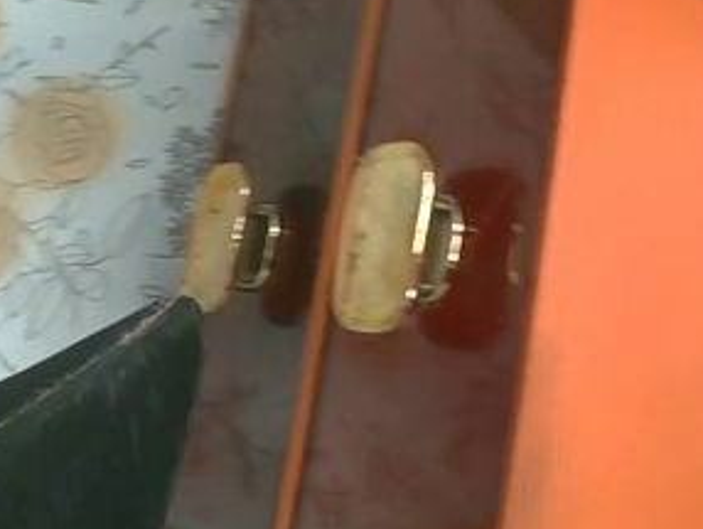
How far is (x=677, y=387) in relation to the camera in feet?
0.643

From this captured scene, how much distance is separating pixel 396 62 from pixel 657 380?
90 millimetres

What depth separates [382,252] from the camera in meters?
0.189

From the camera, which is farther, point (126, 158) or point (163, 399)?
point (126, 158)

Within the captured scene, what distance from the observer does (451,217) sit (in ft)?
0.616

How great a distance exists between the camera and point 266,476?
0.227 metres

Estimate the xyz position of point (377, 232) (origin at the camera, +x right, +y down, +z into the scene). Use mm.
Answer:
(5, -6, 189)

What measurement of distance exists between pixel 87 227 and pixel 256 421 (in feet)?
0.270

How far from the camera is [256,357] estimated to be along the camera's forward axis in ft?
0.783

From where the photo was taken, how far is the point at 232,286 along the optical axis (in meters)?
0.245

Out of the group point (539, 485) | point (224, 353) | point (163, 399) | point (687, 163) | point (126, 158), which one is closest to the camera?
point (163, 399)

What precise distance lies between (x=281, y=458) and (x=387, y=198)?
0.229 ft

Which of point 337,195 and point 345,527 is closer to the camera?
point 345,527

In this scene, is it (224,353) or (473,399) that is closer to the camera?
(473,399)

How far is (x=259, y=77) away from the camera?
0.273 metres

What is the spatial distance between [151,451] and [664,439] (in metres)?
0.109

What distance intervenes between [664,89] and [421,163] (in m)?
0.053

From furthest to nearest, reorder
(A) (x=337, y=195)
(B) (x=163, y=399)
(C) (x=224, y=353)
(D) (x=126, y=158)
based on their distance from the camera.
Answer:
1. (D) (x=126, y=158)
2. (C) (x=224, y=353)
3. (A) (x=337, y=195)
4. (B) (x=163, y=399)

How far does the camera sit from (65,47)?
0.273 meters

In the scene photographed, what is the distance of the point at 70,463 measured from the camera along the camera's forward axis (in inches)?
4.27

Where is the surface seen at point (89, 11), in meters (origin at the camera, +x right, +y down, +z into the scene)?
(-0.073, -0.071, 0.277)

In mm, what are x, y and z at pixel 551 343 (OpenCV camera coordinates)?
(37, 14, 175)

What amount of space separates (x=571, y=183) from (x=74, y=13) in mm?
162
